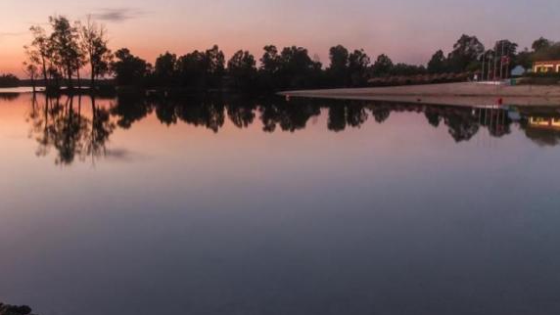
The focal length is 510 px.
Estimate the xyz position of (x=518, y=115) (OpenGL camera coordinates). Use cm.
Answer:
(1997, 354, -4632)

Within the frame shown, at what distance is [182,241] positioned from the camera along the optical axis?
10.1m

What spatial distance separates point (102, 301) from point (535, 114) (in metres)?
47.5

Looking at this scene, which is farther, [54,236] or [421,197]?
[421,197]

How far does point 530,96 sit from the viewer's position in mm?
70737

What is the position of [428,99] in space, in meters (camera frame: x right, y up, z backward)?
(21.50, 8.60, -78.83)

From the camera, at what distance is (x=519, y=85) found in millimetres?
78009

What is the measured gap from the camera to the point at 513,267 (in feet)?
30.9

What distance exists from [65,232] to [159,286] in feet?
11.7

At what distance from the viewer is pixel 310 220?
1187cm

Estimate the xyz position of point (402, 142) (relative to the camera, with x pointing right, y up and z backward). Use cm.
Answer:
(616, 77, -2718)

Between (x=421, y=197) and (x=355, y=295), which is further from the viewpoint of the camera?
(x=421, y=197)

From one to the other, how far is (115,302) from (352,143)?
66.6 feet

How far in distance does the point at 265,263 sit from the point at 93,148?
52.5 ft

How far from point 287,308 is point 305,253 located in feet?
7.71

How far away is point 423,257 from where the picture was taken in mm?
9666

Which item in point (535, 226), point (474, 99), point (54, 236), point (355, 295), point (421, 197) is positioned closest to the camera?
point (355, 295)

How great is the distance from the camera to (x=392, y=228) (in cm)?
1145

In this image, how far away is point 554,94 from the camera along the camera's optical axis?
228 ft

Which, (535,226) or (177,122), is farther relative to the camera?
(177,122)

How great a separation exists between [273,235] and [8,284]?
5160 millimetres

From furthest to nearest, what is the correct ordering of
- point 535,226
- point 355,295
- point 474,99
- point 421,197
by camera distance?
point 474,99
point 421,197
point 535,226
point 355,295

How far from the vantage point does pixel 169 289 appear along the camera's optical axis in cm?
788
